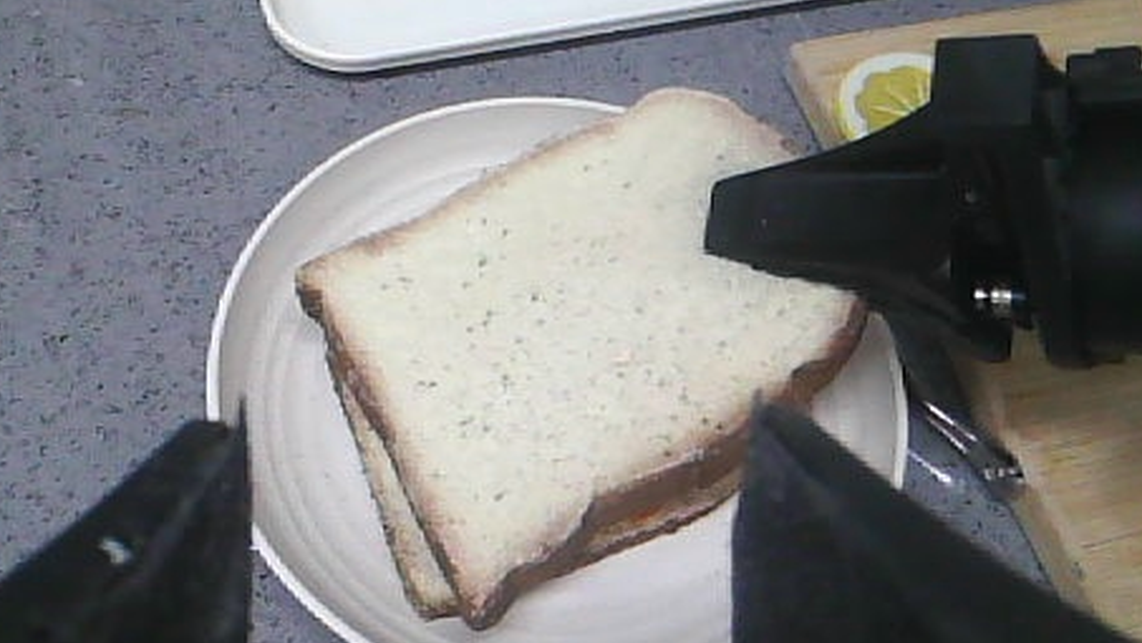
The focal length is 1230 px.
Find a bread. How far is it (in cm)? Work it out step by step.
Location: (550, 366)
Edges: (499, 169), (675, 526)
Apparent span = sqrt((675 - 499)^2 + (526 - 169)^2) = 398 px
True span ≈ 11.2 cm
Distance from the camera = focal length * true span / apparent span = 1230 * 11.2 / 398 = 34.6 cm
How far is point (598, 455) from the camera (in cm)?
30.7
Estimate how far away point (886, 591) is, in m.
0.085
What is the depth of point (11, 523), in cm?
34.1
